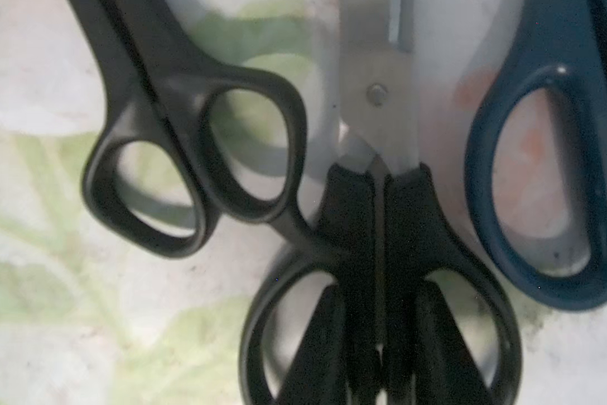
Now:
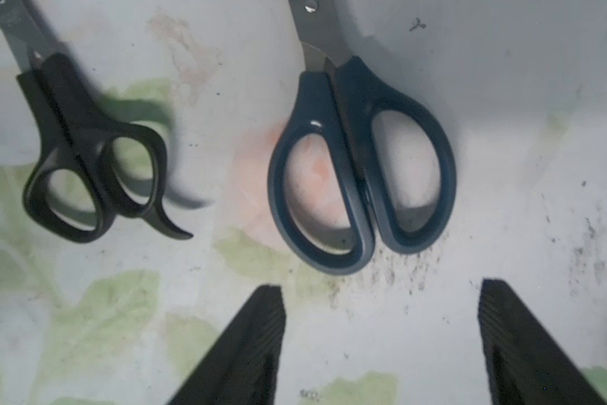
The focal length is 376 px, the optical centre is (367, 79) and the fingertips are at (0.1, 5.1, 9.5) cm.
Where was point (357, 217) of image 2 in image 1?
out of view
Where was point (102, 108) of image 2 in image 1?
[199, 43]
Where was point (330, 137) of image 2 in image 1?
[589, 94]
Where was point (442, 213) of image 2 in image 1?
out of view
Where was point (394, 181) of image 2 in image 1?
out of view
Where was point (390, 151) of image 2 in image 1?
out of view
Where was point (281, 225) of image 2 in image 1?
[492, 235]
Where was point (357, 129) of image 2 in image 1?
out of view
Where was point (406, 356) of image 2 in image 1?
out of view
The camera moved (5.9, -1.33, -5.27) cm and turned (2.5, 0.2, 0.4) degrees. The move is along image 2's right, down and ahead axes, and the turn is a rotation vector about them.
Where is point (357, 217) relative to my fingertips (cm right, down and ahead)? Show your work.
Same point in image 1: out of view, so can't triangulate
Estimated depth ~ 13.9 cm
Right of the camera ~ -0.4 cm
Down from the camera ~ 4.7 cm
Offset = (right, down, depth) - fingertips = (-0.4, 4.7, 13.9) - (0.1, 5.1, 9.5) = (-0.5, -0.4, 4.4) cm
Between the fingers? no
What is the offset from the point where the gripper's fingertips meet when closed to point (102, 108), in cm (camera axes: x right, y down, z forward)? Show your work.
Same point in image 1: (199, 43)
Lens distortion: small
With the camera's turn undone = (199, 43) rotated by (-2.5, -0.2, -0.4) degrees = (198, 61)
Disparity in x = 198 - 102 = 96 px
Pixels from centre = 198 - 367 = -169 px
Depth = (focal length * move right - pixels from centre * move ahead) / disparity = (376 * 5.9 - (-169) * (-5.27)) / 96 = (2218.4 - 890.63) / 96 = 1327.77 / 96 = 13.8 cm
Right of the camera = (x - centre x) * depth / focal length = (102 - 367) * 13.8 / 376 = -9.7 cm
Down from the camera = (y - centre y) * depth / focal length = (108 - 79) * 13.8 / 376 = 1.1 cm
Offset = (right, down, depth) - fingertips = (-9.7, 1.1, 13.8) - (0.1, 5.1, 9.5) = (-9.8, -4.0, 4.3) cm
Between the fingers? no
